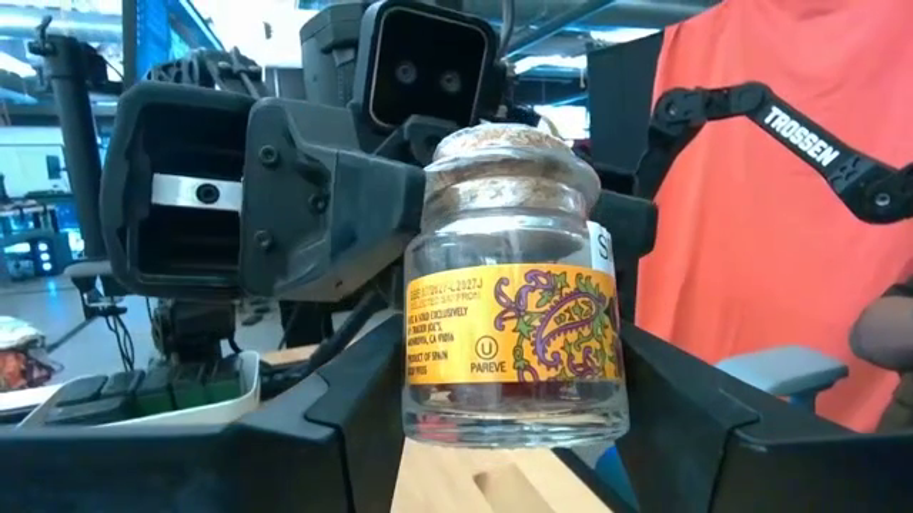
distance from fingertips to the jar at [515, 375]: 34 mm
